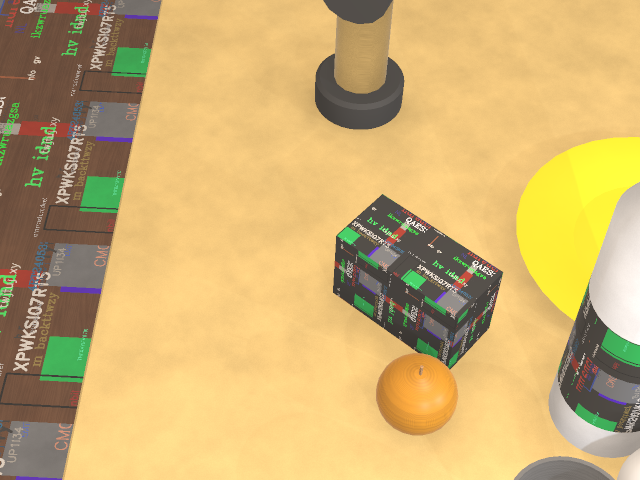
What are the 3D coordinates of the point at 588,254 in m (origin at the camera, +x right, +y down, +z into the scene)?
(0.241, 0.013, 1.011)

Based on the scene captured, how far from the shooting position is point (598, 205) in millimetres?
1048

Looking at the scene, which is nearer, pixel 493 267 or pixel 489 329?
pixel 493 267

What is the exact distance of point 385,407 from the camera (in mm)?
868

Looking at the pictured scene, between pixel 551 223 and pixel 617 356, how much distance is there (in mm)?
255

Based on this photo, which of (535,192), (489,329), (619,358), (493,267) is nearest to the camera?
(619,358)

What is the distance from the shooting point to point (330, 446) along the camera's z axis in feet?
2.912

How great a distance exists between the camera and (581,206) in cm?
104.6

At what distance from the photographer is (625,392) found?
81.4 centimetres

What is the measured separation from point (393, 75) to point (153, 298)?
13.02 inches

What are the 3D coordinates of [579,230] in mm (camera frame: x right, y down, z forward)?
(237, -9, 1028)

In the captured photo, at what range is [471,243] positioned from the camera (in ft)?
3.349

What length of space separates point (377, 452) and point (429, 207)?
261 millimetres

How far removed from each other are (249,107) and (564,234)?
0.334 metres

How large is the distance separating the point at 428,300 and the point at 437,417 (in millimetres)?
91

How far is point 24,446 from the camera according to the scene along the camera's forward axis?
176.7cm

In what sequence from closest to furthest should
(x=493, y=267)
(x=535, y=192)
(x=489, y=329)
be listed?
(x=493, y=267) → (x=489, y=329) → (x=535, y=192)

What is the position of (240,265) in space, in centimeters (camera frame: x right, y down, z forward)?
(-7.0, 2.3, 99.8)

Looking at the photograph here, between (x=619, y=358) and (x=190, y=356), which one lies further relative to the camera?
(x=190, y=356)

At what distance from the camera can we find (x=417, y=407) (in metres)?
0.854

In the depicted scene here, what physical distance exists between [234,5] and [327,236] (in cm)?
33.5

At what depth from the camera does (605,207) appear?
3.434ft

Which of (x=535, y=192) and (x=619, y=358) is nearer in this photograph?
(x=619, y=358)
